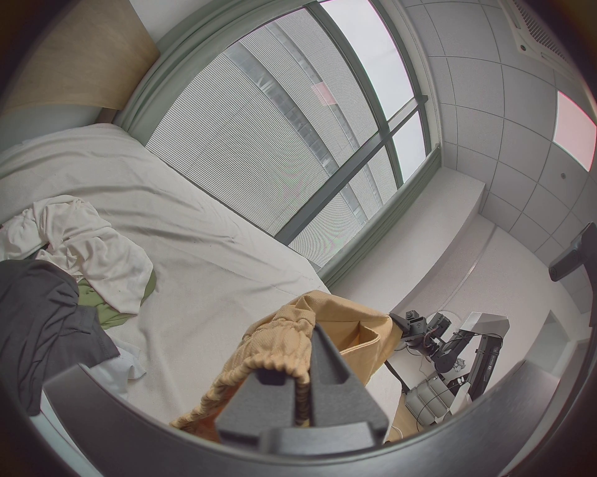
Depth order question: does point (344, 186) come after point (381, 245) going away from the camera?
Nope

Estimate the real-world distance between point (237, 170) and point (429, 309).
That's roughly 2.95 meters.

Depth-wise, which is further back, point (314, 161) or point (237, 170)?
That's point (314, 161).

Find which of point (226, 144) and point (429, 309) lies farther from the camera.
Probably point (429, 309).

